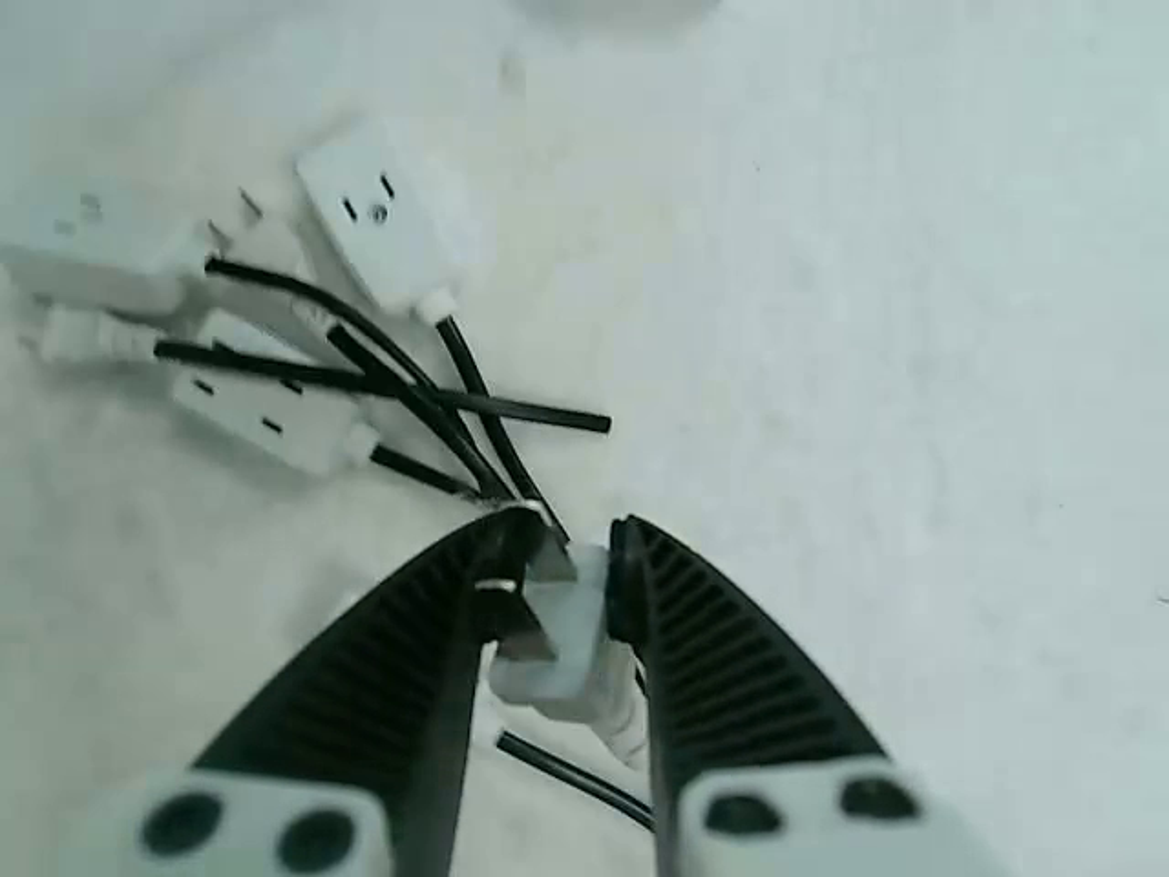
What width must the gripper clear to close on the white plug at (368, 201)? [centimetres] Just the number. 2.6
